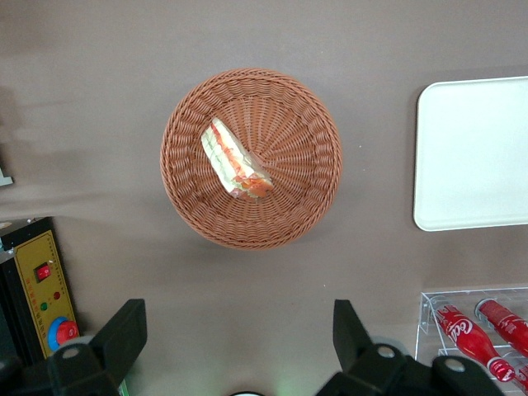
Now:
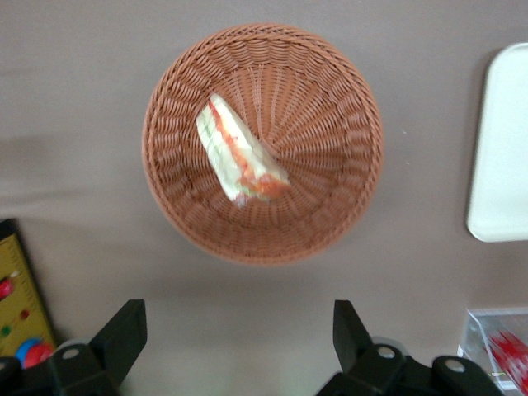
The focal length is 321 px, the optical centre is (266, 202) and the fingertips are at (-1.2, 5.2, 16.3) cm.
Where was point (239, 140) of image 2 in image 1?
[234, 150]
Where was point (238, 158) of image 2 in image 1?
[233, 163]
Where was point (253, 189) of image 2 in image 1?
[245, 185]
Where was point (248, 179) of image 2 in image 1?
[241, 177]
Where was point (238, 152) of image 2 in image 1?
[233, 158]
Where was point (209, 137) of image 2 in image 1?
[212, 149]
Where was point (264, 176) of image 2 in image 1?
[252, 175]
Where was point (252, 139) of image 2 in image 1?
[244, 150]
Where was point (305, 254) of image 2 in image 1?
[285, 240]
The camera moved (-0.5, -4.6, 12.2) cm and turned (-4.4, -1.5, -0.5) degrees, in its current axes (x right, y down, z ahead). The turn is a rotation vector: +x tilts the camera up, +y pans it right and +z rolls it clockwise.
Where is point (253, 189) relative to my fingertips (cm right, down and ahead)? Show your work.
In image 1: (245, 185)
Lens distortion: small
With the camera's turn undone = (245, 185) rotated by (4.4, 1.5, 0.5) degrees = (254, 160)
Parallax in y = 160 - 189 = -29 px
Pixels from centre = 160 - 202 = -42 px
Depth = (focal length · move down - pixels from centre · move ahead) / parallax = (321 · (-4.6) - (-42) · 12.2) / (-29) = (-1476.6 - (-512.4)) / (-29) = -964.2 / (-29) = 33.2 cm
Right of the camera = (x - centre x) · depth / focal length = (253 - 266) · 33.2 / 321 = -1.3 cm
Down from the camera = (y - centre y) · depth / focal length = (189 - 202) · 33.2 / 321 = -1.3 cm
Offset = (right, down, depth) - fingertips = (-1.3, -1.3, 33.2) - (-1.2, 5.2, 16.3) = (-0.1, -6.5, 16.9) cm
Is that point where the fingertips would close? no
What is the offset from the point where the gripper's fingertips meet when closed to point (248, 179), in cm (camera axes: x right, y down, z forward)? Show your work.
In image 1: (241, 177)
Lens distortion: small
With the camera's turn undone = (241, 177) rotated by (4.4, 1.5, 0.5) degrees = (250, 152)
Parallax in y = 152 - 179 = -27 px
Pixels from centre = 152 - 202 = -50 px
Depth = (focal length · move down - pixels from centre · move ahead) / parallax = (321 · (-4.6) - (-50) · 12.2) / (-27) = (-1476.6 - (-610)) / (-27) = -866.6 / (-27) = 32.1 cm
Right of the camera = (x - centre x) · depth / focal length = (248 - 266) · 32.1 / 321 = -1.8 cm
Down from the camera = (y - centre y) · depth / focal length = (179 - 202) · 32.1 / 321 = -2.3 cm
Offset = (right, down, depth) - fingertips = (-1.8, -2.3, 32.1) - (-1.2, 5.2, 16.3) = (-0.6, -7.5, 15.8) cm
Is that point where the fingertips would close? no
